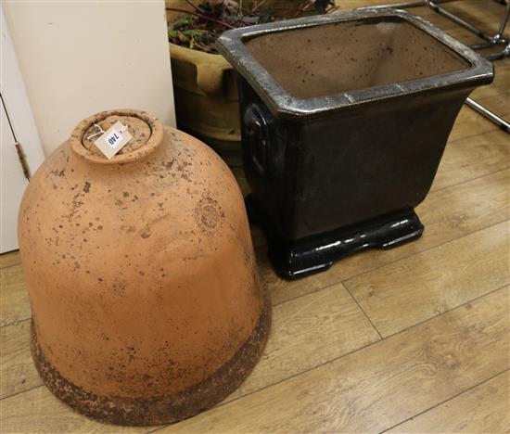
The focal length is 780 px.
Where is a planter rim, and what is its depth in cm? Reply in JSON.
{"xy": [355, 95], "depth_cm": 123.4}
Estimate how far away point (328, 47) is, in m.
1.495
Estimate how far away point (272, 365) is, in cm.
136.3
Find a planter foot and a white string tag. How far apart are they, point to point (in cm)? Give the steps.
Planter foot: pixel (335, 242), depth ≈ 152.0 cm
White string tag: pixel (113, 139), depth ≈ 113.1 cm
Gap across the image ≈ 39.8 cm
Depth gap = 152.0 - 113.1 = 38.9 cm
Distance = √(gap across the image² + depth gap²) = √(39.8² + 38.9²) = 55.7 cm
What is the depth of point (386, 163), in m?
1.397
